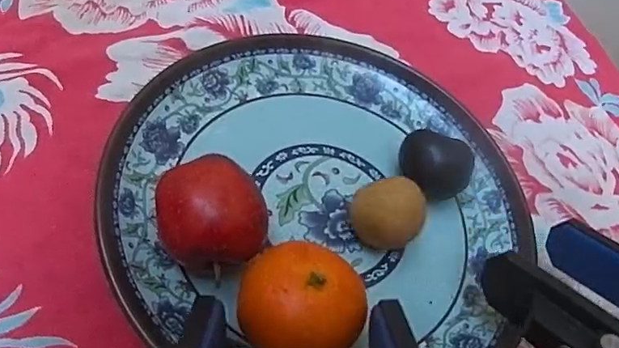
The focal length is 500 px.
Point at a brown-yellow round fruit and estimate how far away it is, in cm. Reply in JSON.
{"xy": [387, 211], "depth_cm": 15.0}
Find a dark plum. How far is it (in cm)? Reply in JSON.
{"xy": [436, 163], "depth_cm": 16.5}
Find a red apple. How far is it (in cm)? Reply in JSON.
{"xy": [209, 219], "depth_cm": 12.6}
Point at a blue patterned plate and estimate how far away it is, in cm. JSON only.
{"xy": [315, 53], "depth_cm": 19.4}
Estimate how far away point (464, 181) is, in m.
0.170
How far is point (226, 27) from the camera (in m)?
0.206
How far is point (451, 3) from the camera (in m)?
0.269
